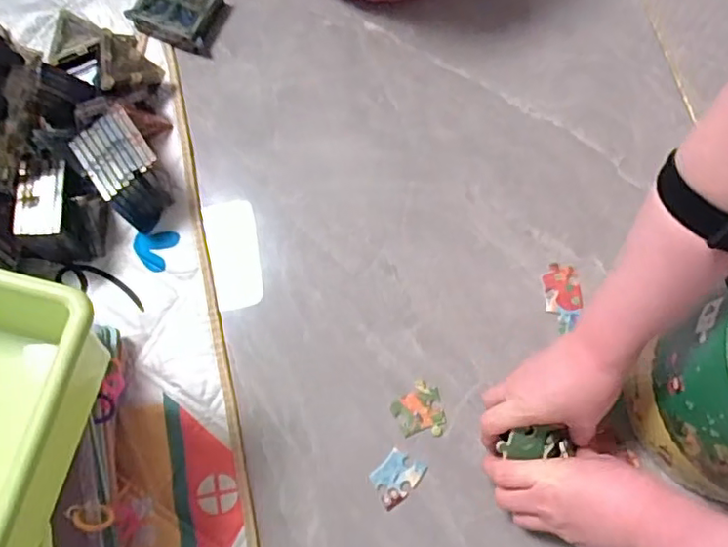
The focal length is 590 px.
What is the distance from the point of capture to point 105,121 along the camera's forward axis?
54.7 cm

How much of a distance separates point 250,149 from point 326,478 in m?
0.34

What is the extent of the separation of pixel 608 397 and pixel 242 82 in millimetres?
482

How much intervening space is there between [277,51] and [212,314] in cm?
30.4

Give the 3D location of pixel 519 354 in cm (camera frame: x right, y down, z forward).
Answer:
(14.6, 7.5, 55.4)

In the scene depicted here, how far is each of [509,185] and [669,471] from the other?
0.983 feet

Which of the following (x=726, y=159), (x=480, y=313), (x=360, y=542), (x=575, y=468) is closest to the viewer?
(x=726, y=159)

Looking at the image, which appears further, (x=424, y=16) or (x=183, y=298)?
(x=424, y=16)

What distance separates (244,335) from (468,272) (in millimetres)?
227

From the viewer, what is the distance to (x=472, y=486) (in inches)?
20.48

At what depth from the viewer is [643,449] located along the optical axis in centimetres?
52.1

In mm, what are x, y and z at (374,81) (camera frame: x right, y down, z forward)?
(11, -209, 645)

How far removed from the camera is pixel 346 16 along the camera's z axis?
0.67 meters

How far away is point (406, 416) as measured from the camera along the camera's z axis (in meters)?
0.54

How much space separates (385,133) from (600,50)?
25.3 centimetres

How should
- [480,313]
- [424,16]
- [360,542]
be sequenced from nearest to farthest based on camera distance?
[360,542] < [480,313] < [424,16]

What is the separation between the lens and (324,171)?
0.61m

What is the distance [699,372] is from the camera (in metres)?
0.41

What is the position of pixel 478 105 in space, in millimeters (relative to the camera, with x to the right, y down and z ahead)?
(123, -181, 635)

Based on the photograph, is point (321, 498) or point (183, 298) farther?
point (183, 298)

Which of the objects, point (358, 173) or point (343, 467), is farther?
point (358, 173)

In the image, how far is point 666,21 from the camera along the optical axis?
65.8 cm

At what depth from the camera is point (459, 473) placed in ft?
1.72
